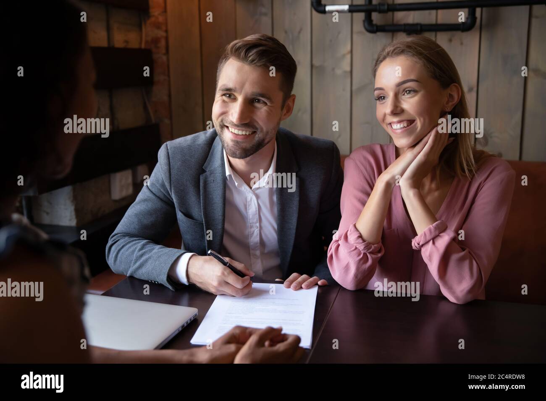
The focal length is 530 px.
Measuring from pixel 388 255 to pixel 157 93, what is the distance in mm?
1643

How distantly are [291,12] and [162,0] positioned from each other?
0.64 meters

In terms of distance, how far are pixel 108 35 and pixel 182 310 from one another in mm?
1565

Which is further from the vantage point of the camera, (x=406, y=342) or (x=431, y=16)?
(x=431, y=16)

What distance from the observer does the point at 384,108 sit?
1.45 m

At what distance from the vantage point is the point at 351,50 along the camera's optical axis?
2334mm

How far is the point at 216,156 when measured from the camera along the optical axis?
5.26ft

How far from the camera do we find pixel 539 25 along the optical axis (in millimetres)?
2078

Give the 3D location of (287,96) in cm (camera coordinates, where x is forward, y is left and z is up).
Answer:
(164, -4, 32)

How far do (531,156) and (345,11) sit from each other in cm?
98

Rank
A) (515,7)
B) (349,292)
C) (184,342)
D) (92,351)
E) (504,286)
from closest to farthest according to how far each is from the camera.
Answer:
(92,351) → (184,342) → (349,292) → (504,286) → (515,7)

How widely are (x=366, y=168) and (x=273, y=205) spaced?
0.31 m

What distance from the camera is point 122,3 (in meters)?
2.30

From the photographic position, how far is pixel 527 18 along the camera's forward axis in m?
2.09

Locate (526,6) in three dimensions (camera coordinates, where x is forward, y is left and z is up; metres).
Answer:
(2.08, -1.00, 0.77)

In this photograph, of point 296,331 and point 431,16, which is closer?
point 296,331

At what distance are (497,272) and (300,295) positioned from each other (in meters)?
0.89

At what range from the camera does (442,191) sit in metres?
1.48

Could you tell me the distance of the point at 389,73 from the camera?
1.44 metres

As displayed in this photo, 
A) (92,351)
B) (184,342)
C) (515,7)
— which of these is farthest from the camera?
(515,7)

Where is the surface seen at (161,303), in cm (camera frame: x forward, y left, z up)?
(117, 25, -23)

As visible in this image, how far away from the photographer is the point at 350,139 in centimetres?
241

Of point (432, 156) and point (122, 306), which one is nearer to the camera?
point (122, 306)
